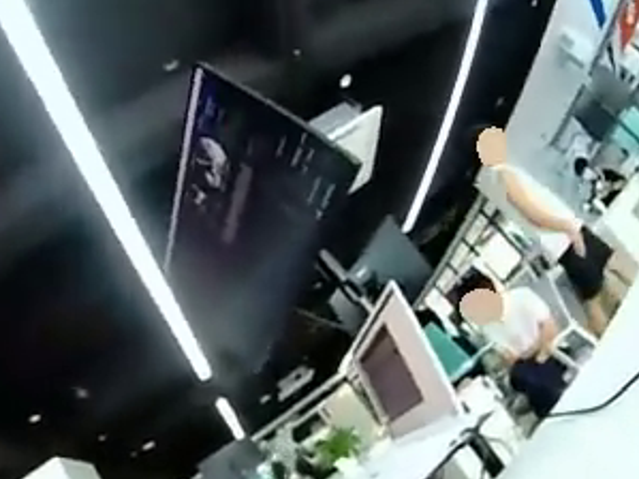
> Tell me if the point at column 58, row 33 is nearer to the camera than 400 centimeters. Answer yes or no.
Yes
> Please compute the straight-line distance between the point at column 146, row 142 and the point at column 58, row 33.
Roughly 1101 millimeters
